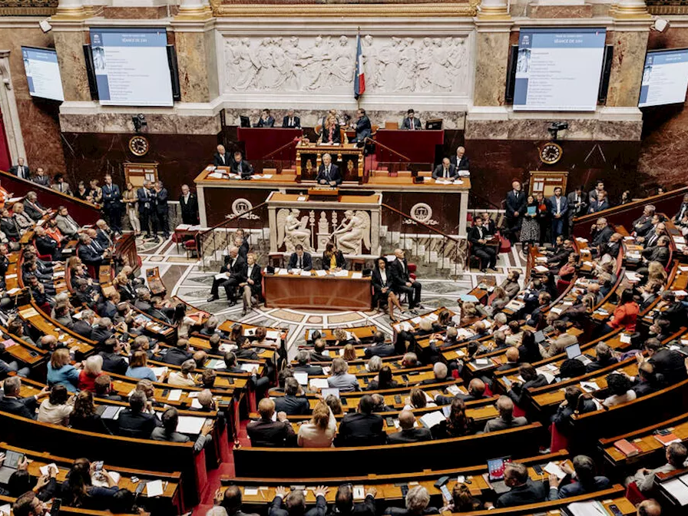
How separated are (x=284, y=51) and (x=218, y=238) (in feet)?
17.6

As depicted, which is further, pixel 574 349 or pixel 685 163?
pixel 685 163

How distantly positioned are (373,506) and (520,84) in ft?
43.0

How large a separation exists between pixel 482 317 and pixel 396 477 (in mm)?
5604

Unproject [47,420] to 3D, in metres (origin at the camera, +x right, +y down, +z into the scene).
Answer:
(-3.16, 1.73, 7.43)

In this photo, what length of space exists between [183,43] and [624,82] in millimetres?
10687

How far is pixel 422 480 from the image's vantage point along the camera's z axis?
6939 mm

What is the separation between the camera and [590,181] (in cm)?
1770

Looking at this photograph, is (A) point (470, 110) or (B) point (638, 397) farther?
(A) point (470, 110)

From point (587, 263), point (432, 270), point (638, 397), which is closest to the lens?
point (638, 397)

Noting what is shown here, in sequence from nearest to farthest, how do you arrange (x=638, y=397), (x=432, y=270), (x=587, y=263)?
(x=638, y=397), (x=587, y=263), (x=432, y=270)

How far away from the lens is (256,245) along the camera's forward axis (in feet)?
54.2

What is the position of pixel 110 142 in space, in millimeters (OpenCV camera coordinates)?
(-6177, -3053, 18469)

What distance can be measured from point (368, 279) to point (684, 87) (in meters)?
9.68

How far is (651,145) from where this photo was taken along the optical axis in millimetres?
18251

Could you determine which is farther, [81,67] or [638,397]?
[81,67]

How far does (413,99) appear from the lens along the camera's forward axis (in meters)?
18.4

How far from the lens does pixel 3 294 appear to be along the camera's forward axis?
1148 centimetres

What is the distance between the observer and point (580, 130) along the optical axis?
56.6 feet

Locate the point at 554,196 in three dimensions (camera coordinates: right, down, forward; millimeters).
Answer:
(4862, -1411, 16569)

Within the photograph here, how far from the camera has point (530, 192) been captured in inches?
703

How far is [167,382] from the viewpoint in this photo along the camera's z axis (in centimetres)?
885

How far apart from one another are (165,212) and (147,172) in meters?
1.69
